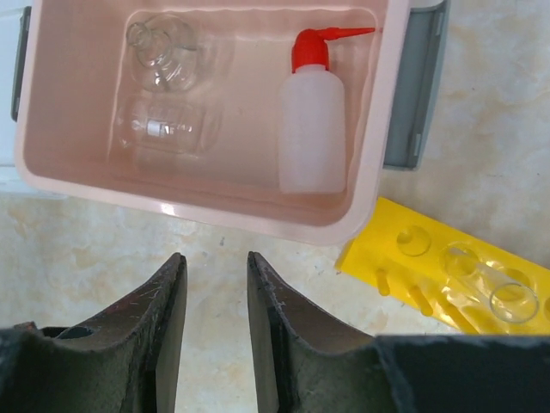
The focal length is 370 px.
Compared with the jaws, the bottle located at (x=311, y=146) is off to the right.
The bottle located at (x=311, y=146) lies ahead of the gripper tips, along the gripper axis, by 17.5 centimeters.
